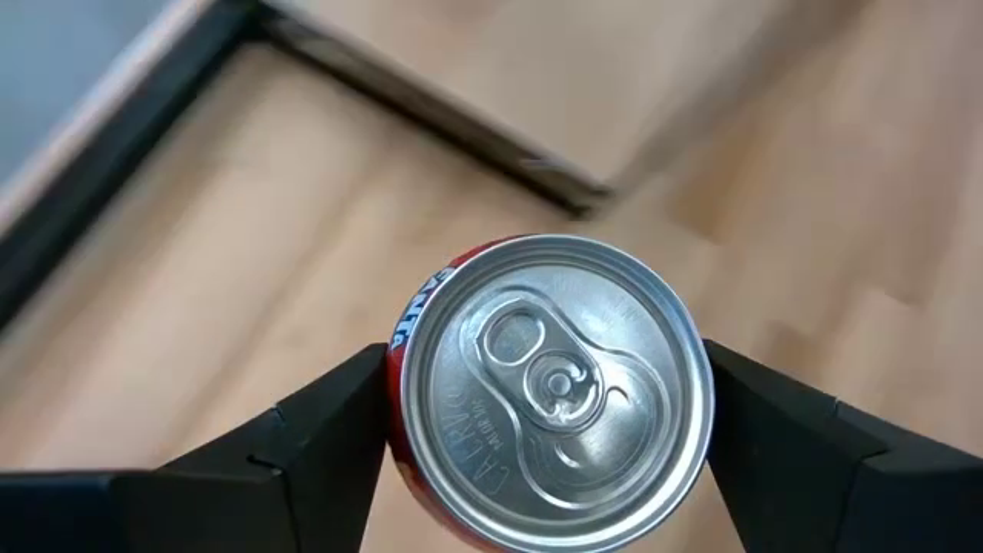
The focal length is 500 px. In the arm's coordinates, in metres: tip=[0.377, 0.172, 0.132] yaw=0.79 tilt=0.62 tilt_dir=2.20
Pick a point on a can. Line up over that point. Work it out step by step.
Can: at (550, 378)
Spot straight below the gripper: (541, 367)
Offset right in the image ≈ -0.004 m
Offset up in the image ≈ -0.004 m
Image right, in the arm's axes = (cos(yaw), sin(yaw)) = (cos(0.79), sin(0.79)) = (0.704, 0.710)
Image up, in the arm's axes = (-sin(yaw), cos(yaw)) = (-0.710, 0.704)
Move = offset right × image right + offset up × image up = -0.004 × (0.704, 0.710) + (-0.004) × (-0.710, 0.704) = (0.000, -0.006) m
Goal = tip + move = (0.377, 0.172) + (0.000, -0.006) = (0.377, 0.166) m
Length of the move = √(0.000² + (-0.006)²) = 0.006 m
Lined up already (within 0.02 m)? 0.006 < 0.02, so yes
